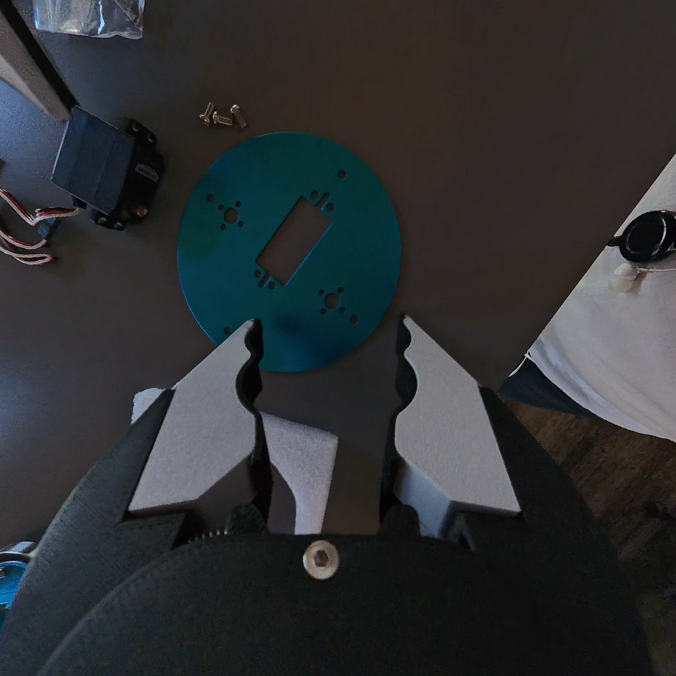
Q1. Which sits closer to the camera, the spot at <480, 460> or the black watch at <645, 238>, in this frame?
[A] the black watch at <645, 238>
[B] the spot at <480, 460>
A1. B

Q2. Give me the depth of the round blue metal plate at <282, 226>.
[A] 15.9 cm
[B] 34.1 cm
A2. A

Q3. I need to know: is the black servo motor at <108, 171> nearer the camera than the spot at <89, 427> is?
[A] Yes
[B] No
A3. A

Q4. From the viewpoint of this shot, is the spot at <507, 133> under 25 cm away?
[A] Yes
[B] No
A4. A

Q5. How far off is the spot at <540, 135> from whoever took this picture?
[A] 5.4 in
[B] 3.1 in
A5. A

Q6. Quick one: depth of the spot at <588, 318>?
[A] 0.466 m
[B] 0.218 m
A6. B

